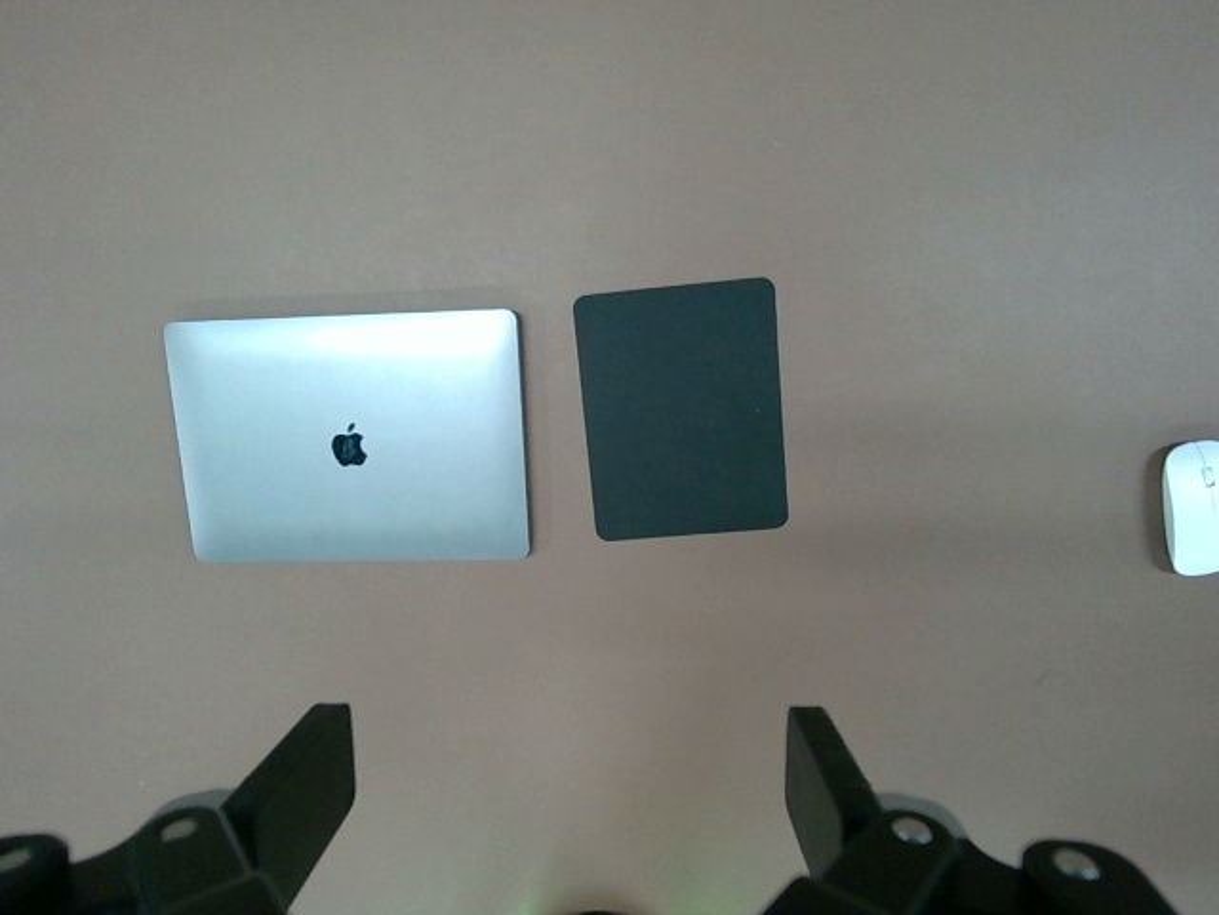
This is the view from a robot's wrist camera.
I'd like to know the width of the silver laptop located at [357, 437]. Use centimeters. A rough figure will do. -> About 21 centimetres
Can you estimate how long the silver laptop located at [357, 437] is (centimeters)? A rough figure will do. -> About 31 centimetres
distance from camera to the white mouse located at [1191, 466] (centimeters)? A rough figure will do. -> About 58 centimetres
